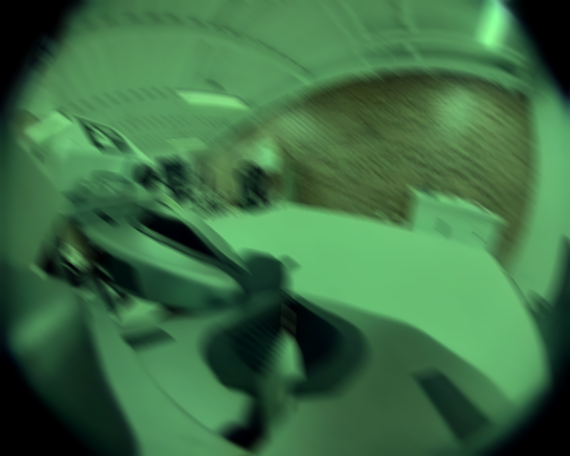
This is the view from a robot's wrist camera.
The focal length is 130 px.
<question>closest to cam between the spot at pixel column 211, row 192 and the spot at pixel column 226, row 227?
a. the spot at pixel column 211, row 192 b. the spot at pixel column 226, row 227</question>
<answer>b</answer>
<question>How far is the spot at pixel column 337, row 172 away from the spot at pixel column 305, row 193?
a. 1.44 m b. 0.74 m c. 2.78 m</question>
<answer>b</answer>
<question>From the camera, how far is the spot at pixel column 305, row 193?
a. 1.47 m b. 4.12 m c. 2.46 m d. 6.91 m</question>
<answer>c</answer>
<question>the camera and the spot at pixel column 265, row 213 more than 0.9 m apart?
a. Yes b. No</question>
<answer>b</answer>
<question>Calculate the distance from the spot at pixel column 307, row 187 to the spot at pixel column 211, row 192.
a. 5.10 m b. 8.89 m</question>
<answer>a</answer>
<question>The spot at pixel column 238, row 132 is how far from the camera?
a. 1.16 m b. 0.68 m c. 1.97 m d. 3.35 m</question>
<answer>d</answer>
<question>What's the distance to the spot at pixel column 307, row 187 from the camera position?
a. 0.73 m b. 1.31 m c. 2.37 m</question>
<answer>c</answer>
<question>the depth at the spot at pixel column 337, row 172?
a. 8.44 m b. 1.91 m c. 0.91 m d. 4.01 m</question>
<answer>b</answer>
